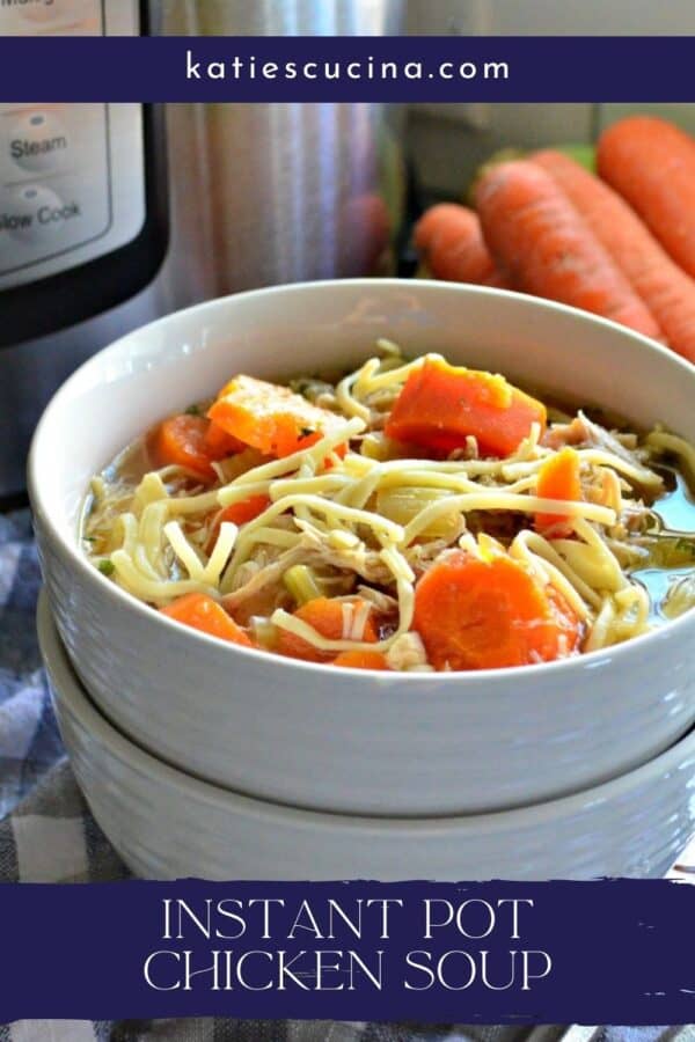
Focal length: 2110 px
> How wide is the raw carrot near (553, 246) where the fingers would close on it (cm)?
About 2.9 cm.
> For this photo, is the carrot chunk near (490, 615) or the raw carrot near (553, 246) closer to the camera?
The carrot chunk.
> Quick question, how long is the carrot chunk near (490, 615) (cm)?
About 3.5 cm.
